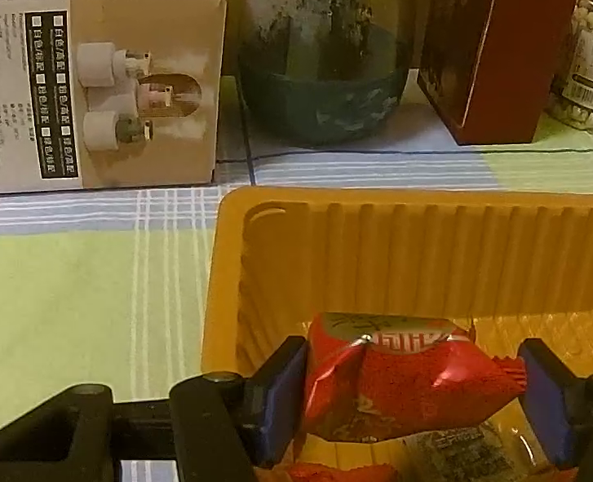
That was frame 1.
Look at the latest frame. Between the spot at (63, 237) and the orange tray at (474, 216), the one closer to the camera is the orange tray at (474, 216).
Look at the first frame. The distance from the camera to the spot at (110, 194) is thirty-eight centimetres.
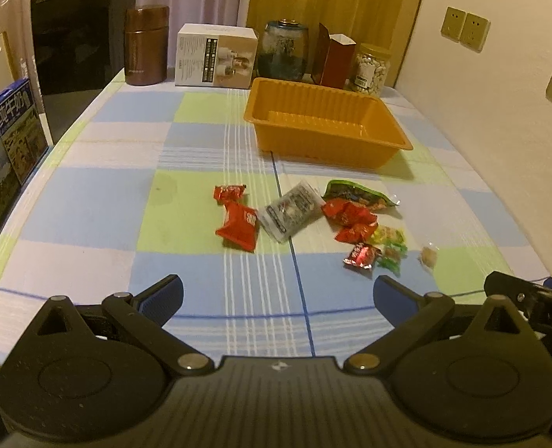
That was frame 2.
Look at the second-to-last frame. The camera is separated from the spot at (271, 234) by twenty-eight centimetres.
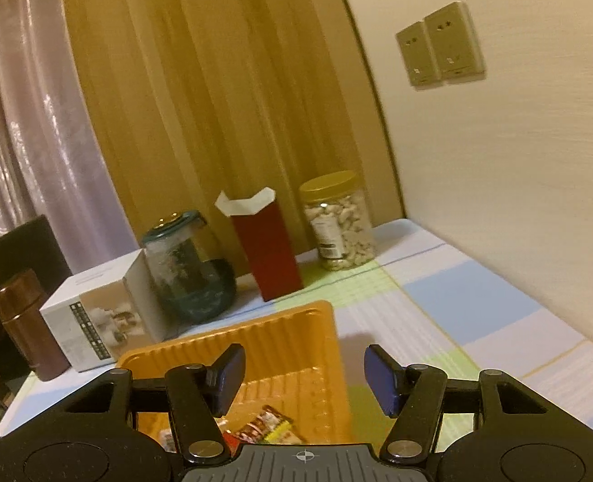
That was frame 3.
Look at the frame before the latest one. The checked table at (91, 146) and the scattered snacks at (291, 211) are thirty-five centimetres apart.
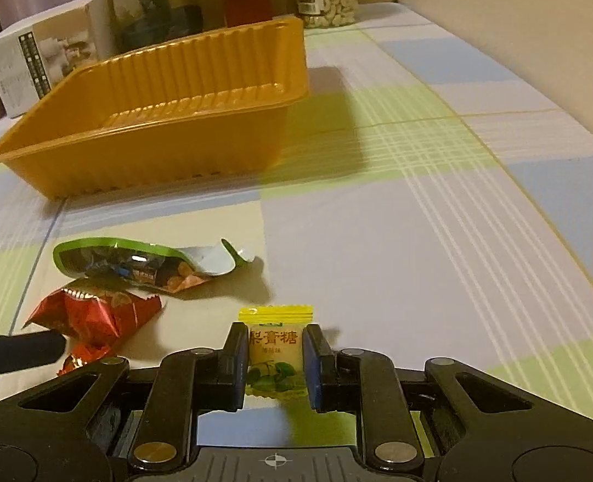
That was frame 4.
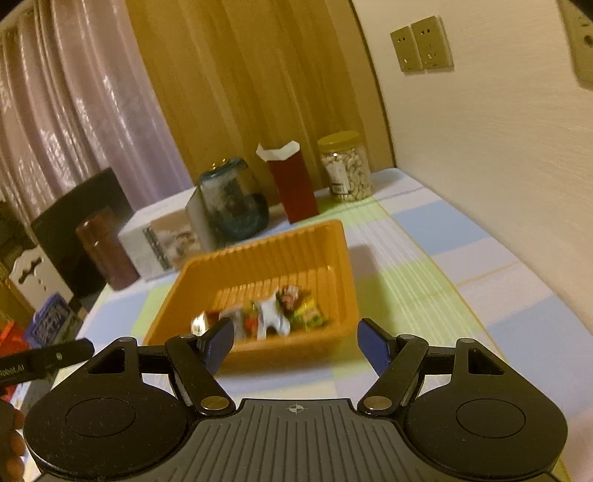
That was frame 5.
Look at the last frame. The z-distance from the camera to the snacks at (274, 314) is thirty-three centimetres.
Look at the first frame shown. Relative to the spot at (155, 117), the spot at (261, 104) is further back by six centimetres.
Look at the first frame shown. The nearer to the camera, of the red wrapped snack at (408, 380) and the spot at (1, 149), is the red wrapped snack at (408, 380).
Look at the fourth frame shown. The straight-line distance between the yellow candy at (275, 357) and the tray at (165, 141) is nineteen centimetres.
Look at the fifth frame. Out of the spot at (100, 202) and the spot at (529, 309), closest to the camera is the spot at (529, 309).
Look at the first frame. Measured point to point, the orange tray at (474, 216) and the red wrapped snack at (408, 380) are sixteen centimetres apart.
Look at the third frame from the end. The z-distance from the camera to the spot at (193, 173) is fifty-seven centimetres.
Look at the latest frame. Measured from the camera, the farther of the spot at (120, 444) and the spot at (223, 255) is the spot at (223, 255).
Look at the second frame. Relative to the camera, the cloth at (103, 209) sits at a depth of thirty-two centimetres.
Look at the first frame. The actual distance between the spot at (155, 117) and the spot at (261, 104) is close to nine centimetres.
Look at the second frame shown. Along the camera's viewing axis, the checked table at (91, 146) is forty centimetres out.
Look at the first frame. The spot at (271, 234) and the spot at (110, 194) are fifteen centimetres apart.
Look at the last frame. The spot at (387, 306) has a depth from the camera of thirty-two centimetres.
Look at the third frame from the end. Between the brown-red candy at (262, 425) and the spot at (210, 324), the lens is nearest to the brown-red candy at (262, 425).
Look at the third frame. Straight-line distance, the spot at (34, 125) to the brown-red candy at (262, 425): one hundred sixty-six centimetres.
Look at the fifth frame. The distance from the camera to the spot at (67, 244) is seventy-four centimetres.
